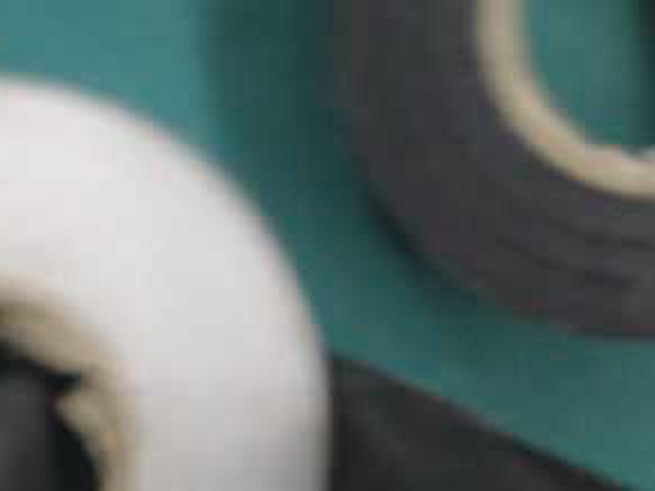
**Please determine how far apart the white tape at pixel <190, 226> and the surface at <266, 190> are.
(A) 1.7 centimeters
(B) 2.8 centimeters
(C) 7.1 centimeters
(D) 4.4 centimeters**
B

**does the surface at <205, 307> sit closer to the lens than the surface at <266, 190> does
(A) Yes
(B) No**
A

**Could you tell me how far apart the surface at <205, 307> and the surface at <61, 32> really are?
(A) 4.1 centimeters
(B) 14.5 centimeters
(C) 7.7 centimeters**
A

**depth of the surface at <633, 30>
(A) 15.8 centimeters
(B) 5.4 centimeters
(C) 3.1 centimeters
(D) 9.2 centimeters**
A

